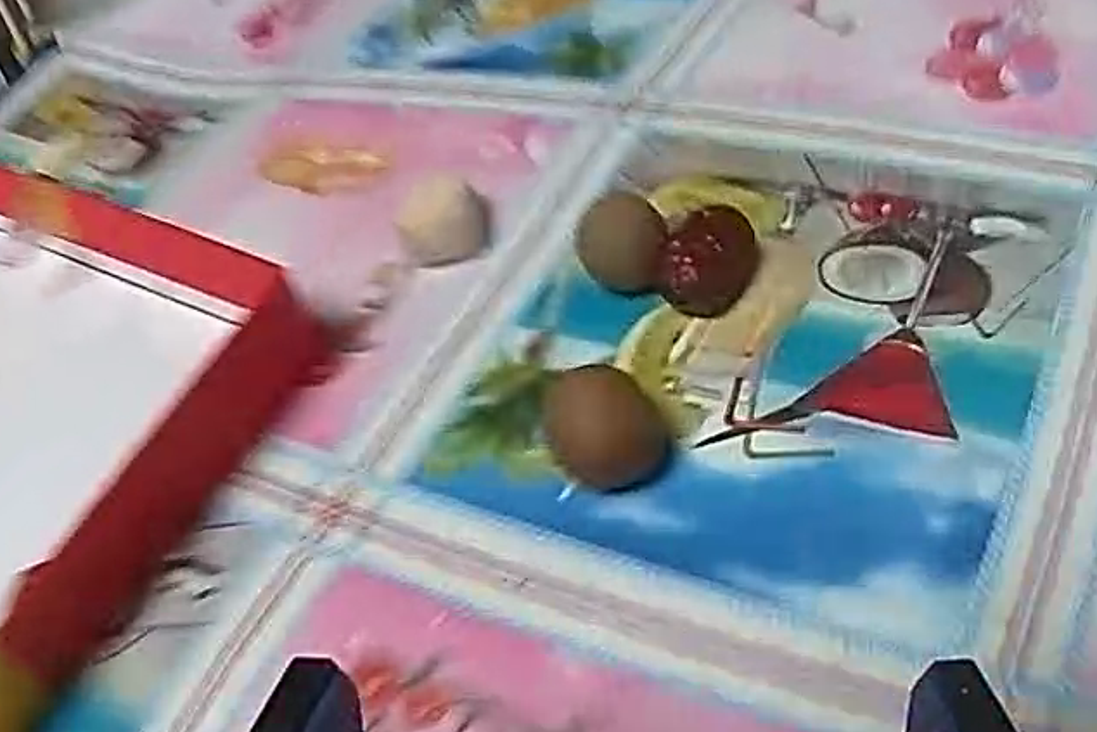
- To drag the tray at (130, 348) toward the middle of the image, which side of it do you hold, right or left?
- right
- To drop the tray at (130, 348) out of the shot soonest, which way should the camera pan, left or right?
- right
